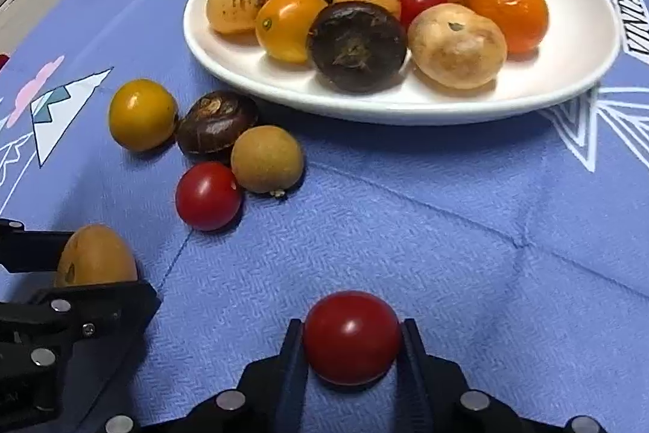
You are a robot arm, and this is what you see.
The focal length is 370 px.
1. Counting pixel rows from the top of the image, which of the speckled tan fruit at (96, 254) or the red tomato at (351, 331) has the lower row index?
the speckled tan fruit
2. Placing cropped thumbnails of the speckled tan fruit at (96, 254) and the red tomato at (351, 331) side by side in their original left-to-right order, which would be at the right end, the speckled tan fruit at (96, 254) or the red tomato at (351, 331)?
the red tomato
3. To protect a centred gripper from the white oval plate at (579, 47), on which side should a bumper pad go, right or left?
right
